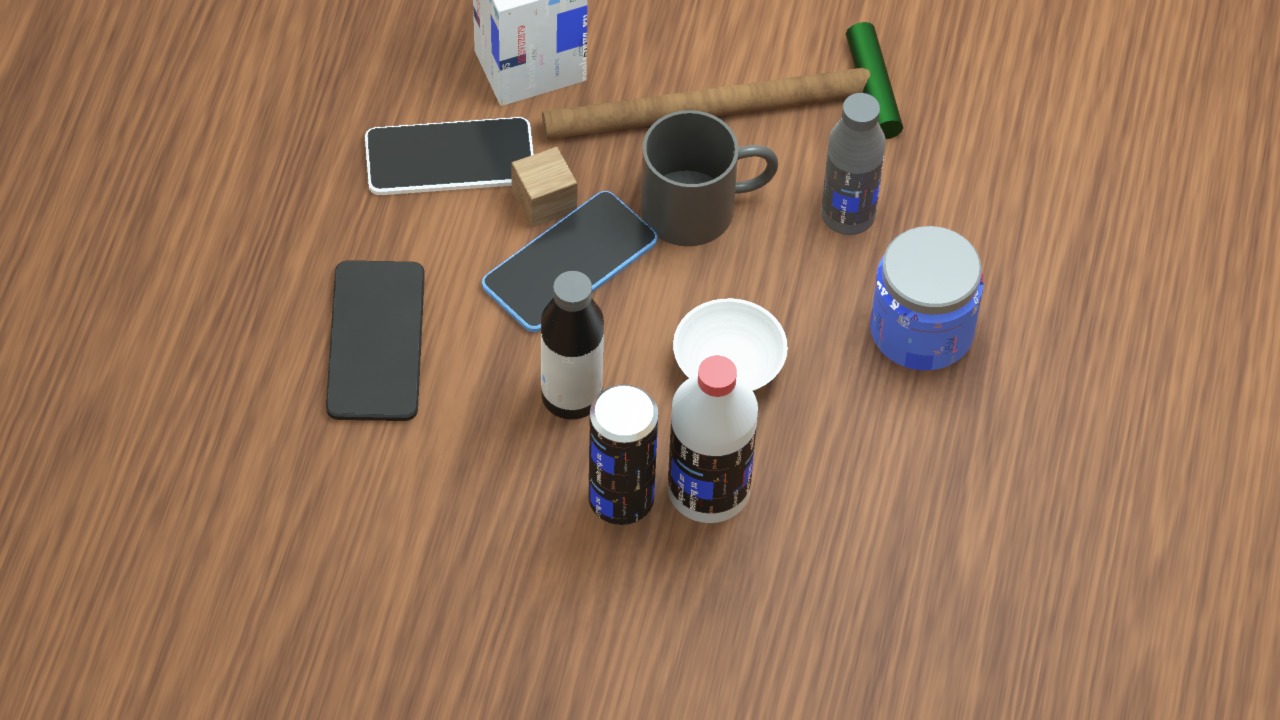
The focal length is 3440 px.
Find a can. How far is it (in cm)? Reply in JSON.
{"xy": [622, 454], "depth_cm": 266.6}
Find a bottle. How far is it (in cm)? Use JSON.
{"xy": [571, 348], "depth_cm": 272.7}
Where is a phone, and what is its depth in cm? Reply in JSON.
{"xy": [569, 246], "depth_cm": 290.0}
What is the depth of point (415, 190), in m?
2.933
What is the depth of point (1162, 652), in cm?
270.8
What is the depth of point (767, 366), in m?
2.836
